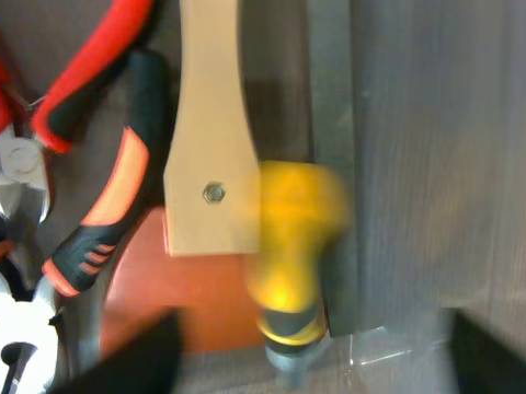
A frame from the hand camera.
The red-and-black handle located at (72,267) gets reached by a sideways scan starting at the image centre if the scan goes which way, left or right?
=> Left
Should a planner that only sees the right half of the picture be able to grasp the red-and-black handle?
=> No
